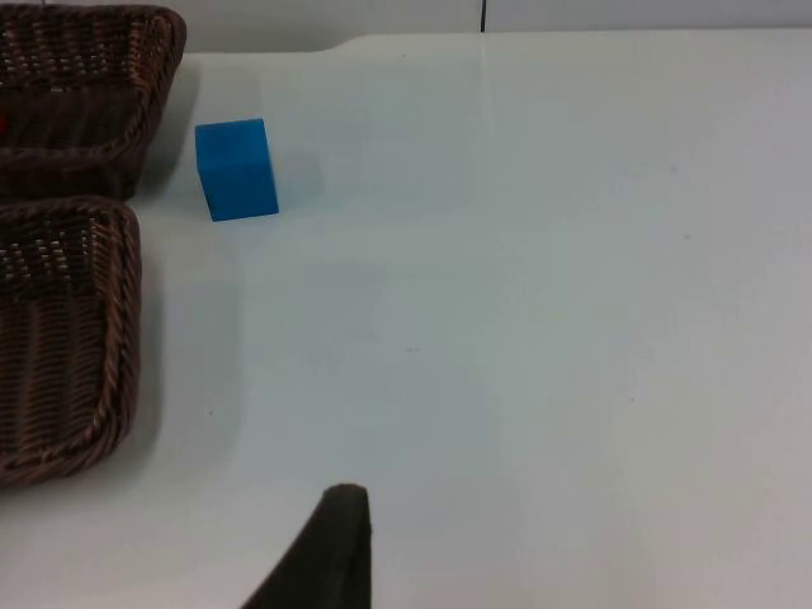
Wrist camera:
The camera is 383mm above the table.
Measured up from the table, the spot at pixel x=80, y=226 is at 54mm.
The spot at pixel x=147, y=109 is 66mm above the table.
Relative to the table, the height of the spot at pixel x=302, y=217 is 0mm.
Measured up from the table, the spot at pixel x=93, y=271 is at 29mm.
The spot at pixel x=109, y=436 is 56mm above the table.
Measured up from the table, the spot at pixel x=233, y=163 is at 49mm.
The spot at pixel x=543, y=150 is 0mm above the table.
